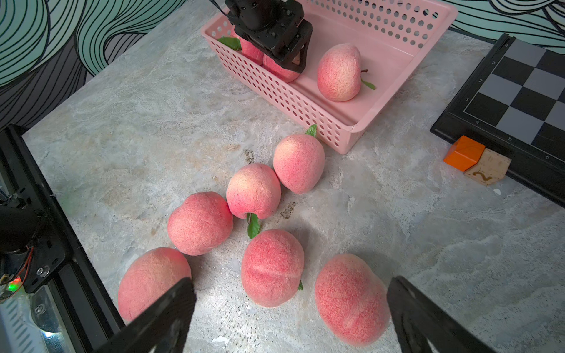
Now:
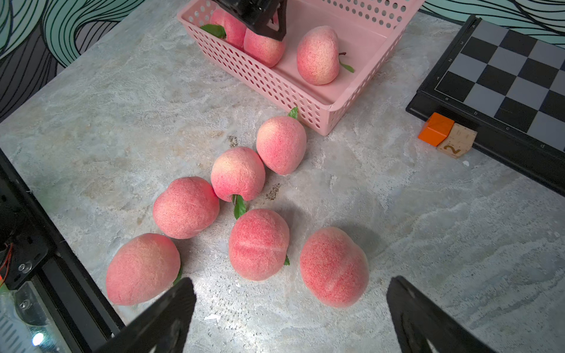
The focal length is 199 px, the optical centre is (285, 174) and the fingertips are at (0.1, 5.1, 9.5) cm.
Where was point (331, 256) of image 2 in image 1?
[350, 290]
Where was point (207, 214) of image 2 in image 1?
[221, 231]
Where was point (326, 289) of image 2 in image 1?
[344, 326]
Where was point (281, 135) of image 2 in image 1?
[300, 154]
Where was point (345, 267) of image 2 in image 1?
[366, 304]
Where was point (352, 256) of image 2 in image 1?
[372, 291]
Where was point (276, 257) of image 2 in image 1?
[290, 284]
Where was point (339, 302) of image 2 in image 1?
[357, 341]
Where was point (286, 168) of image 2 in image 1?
[303, 188]
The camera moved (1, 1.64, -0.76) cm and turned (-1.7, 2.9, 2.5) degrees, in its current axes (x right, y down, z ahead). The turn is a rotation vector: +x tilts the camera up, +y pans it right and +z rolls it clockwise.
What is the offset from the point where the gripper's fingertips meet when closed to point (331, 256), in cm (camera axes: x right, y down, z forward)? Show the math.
Match in image 1: (350, 290)
Lens distortion: small, but non-square pixels can throw off triangulation
Depth ≈ 20.3 cm
Right of the camera ≈ 4.7 cm
Down from the camera ≈ 7.8 cm
Offset = (right, down, depth) - fingertips = (4.7, 7.8, 20.3) - (0.1, 5.1, 9.5) = (4.6, 2.7, 10.8) cm
Between the fingers? no
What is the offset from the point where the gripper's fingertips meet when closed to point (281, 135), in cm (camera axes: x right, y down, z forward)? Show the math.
Match in image 1: (300, 154)
Lens distortion: small, but non-square pixels can throw off triangulation
Depth ≈ 26.3 cm
Right of the camera ≈ -0.6 cm
Down from the camera ≈ -4.9 cm
Offset = (right, down, depth) - fingertips = (-0.6, -4.9, 26.3) - (0.1, 5.1, 9.5) = (-0.7, -10.0, 16.8) cm
Between the fingers? no
